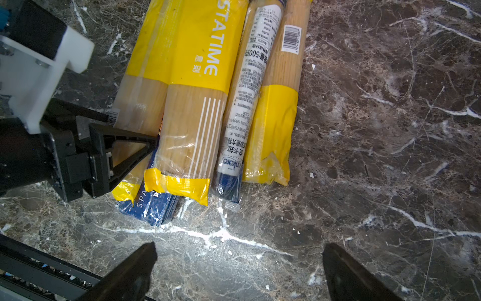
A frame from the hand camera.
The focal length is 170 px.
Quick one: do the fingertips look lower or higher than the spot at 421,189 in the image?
Lower
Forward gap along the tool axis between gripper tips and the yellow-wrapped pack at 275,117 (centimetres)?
Roughly 15.7 centimetres
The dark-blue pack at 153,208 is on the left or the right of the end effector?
Left
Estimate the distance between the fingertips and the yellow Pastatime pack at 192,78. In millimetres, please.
Roughly 181 millimetres
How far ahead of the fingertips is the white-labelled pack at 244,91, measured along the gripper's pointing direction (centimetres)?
Roughly 16.0 centimetres
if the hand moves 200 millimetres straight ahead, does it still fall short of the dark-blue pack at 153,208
Nope
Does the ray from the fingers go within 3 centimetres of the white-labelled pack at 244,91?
Nope
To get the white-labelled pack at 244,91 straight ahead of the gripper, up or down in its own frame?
Up
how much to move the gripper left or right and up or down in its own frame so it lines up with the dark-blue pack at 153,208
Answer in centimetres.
Left 10.8 centimetres; down 6.9 centimetres
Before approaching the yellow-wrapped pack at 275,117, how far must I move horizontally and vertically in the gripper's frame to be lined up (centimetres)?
Right 5.2 centimetres; up 2.9 centimetres
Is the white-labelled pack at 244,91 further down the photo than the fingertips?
Nope
